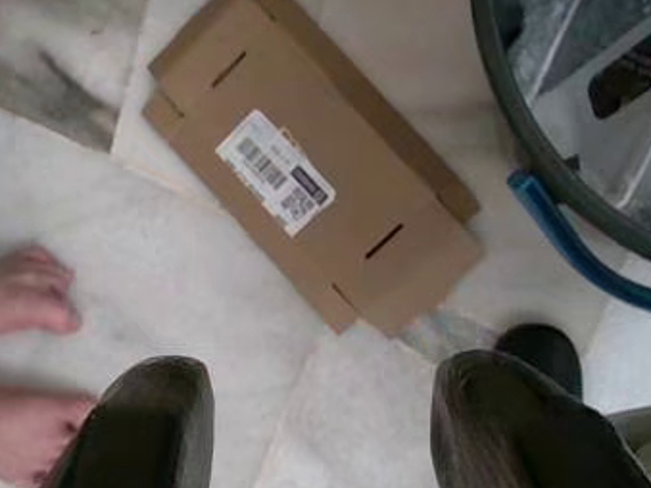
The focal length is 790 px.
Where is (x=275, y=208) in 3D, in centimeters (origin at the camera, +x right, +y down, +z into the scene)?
(-4.1, -2.8, 63.3)

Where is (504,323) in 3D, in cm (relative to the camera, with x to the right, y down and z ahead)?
(13.7, 6.3, 61.2)

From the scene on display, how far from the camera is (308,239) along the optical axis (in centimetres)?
62.7

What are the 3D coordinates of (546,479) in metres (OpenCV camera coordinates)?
(0.019, 0.020, 0.067)

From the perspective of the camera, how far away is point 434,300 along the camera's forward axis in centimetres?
61.6

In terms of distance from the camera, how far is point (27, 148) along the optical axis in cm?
69.0

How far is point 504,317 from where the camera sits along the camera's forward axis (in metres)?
0.613

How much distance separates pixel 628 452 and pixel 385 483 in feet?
1.895

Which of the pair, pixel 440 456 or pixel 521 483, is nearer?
pixel 521 483

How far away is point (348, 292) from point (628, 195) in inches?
8.53

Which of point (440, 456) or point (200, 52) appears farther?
point (200, 52)

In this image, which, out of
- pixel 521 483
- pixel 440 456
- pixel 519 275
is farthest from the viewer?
pixel 519 275

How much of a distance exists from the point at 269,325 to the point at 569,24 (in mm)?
310

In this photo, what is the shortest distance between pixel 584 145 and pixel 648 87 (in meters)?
0.053

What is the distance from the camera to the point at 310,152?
0.627m

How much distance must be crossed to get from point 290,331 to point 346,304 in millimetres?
52

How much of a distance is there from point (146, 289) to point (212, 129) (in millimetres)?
146

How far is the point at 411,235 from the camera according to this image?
0.613 meters

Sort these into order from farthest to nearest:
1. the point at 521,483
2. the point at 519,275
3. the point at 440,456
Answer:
the point at 519,275 > the point at 440,456 > the point at 521,483

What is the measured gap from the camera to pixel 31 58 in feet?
2.262

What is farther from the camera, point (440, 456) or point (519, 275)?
point (519, 275)

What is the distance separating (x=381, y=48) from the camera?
2.075 ft

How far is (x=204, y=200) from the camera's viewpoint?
65.4 cm
